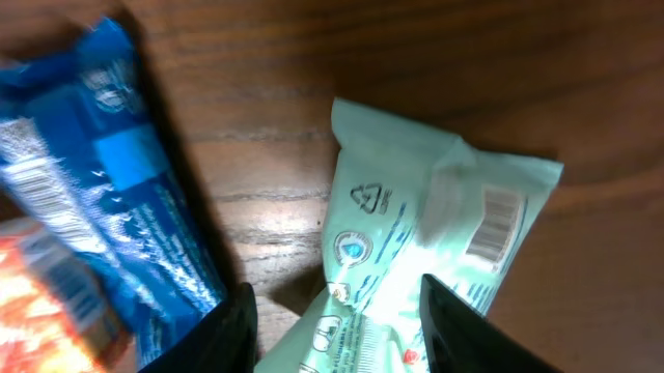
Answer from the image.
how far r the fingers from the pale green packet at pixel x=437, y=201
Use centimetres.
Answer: 5.0 cm
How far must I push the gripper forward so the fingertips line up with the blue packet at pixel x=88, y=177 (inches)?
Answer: 1.0 in
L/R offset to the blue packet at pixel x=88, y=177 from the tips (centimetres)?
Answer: Left by 7.6 cm
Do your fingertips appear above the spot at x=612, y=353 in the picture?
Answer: Yes
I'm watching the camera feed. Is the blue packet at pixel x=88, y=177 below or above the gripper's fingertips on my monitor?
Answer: Above
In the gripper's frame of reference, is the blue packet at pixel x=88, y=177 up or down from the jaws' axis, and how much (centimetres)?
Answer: Up by 2.9 cm
